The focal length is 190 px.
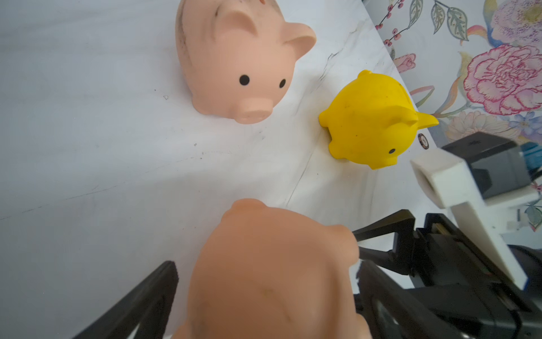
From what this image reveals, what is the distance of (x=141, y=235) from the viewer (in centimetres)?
14.4

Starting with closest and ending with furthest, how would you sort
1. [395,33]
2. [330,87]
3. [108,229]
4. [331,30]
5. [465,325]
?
[465,325] < [108,229] < [330,87] < [331,30] < [395,33]

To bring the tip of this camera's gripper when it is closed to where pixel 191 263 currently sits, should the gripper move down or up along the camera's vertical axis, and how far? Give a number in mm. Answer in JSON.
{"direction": "down", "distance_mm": 25}

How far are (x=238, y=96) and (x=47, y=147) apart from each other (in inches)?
5.43

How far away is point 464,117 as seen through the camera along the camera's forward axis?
50.7 centimetres

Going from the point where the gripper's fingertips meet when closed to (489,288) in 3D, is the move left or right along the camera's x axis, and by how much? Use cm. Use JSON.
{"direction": "right", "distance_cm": 13.5}

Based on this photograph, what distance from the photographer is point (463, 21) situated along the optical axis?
469 mm

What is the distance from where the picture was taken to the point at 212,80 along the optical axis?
0.466 ft

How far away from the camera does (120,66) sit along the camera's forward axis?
17.2 centimetres

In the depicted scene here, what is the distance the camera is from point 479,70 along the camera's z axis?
18.46 inches

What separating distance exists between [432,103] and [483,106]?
0.102 meters

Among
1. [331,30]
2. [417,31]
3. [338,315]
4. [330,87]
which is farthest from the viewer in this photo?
[417,31]

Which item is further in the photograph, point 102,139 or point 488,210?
point 102,139

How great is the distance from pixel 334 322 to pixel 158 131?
18.2 cm

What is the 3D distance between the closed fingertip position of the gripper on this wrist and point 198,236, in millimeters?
91

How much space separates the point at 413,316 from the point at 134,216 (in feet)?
0.565

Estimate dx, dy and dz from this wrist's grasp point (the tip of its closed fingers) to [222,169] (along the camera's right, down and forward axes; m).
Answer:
(-0.047, -0.046, 0.096)

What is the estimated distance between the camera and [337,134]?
260 millimetres

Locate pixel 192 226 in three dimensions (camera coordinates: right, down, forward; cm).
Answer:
(-6.5, 4.9, 16.3)

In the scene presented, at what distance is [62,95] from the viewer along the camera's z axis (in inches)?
5.71

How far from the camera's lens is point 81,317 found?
118mm

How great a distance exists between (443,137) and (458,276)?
0.585 meters

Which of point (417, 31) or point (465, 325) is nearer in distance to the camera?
point (465, 325)

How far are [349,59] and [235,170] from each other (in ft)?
1.208

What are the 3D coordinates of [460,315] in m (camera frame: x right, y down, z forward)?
(0.110, 0.081, 0.109)

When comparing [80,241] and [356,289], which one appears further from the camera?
[356,289]

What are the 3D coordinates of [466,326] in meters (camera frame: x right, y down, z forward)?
(0.113, 0.086, 0.108)
